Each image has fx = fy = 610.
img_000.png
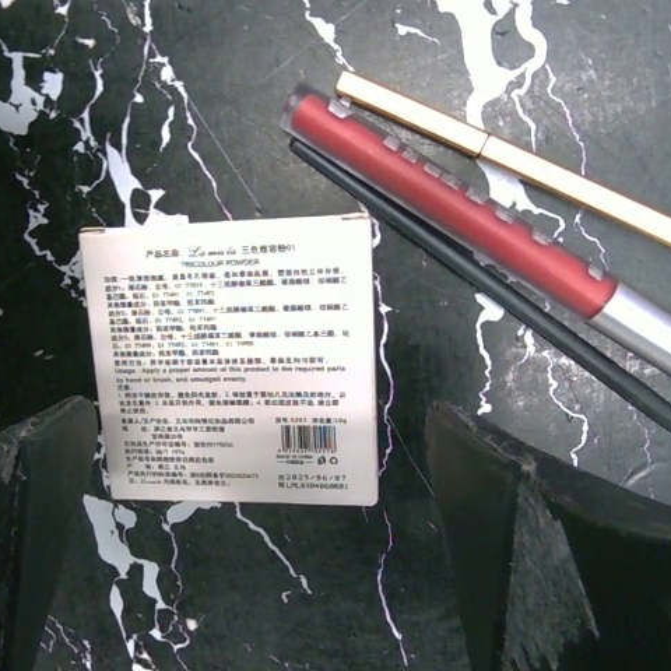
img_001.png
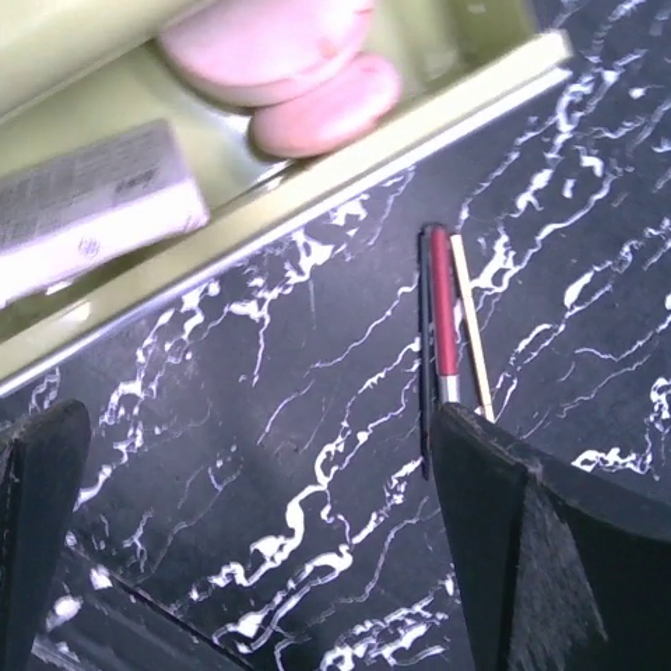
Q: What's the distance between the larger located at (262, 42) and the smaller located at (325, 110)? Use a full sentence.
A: The actual distance between the larger located at (262, 42) and the smaller located at (325, 110) is close to 34 mm.
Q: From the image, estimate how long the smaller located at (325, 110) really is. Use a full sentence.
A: The overall length of the smaller located at (325, 110) works out to 58 mm.
